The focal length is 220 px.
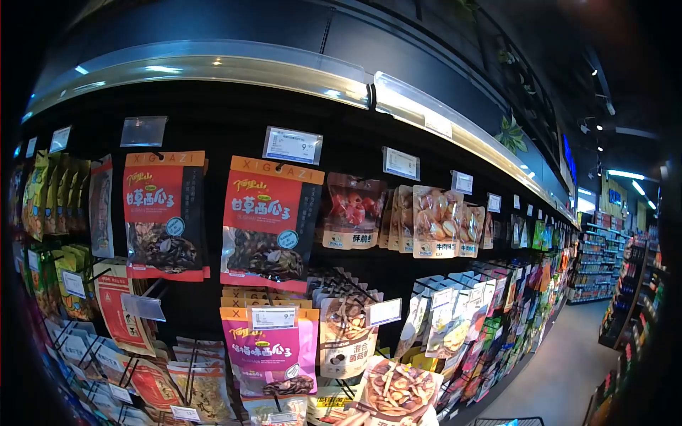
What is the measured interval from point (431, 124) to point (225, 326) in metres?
0.497

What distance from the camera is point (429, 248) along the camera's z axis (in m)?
0.443

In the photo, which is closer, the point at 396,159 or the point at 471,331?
the point at 396,159

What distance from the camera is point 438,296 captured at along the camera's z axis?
0.429 m

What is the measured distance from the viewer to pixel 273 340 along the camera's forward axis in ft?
1.127

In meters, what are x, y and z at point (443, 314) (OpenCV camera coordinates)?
(0.299, 0.293, 0.560)

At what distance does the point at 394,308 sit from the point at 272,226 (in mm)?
269

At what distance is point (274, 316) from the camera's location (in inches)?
11.45

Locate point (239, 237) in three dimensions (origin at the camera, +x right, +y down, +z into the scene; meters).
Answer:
(-0.187, 0.038, 0.361)

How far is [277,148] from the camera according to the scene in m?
0.266

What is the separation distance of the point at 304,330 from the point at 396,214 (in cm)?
33.6

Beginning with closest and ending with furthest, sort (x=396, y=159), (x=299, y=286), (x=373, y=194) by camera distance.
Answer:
(x=396, y=159)
(x=299, y=286)
(x=373, y=194)

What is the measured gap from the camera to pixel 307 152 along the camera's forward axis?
285mm

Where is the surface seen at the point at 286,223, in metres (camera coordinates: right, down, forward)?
(-0.101, 0.013, 0.384)

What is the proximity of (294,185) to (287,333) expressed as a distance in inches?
10.84

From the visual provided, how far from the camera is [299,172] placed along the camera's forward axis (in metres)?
0.389

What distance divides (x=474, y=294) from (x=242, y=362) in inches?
23.37

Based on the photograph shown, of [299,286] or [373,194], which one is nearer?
[299,286]

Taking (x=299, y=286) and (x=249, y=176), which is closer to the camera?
(x=249, y=176)

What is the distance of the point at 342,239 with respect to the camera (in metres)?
0.450

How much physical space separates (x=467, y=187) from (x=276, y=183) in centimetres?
40.0

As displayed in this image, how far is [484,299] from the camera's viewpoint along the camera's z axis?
65.8 cm

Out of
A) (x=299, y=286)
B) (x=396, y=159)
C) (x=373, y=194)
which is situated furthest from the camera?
(x=373, y=194)
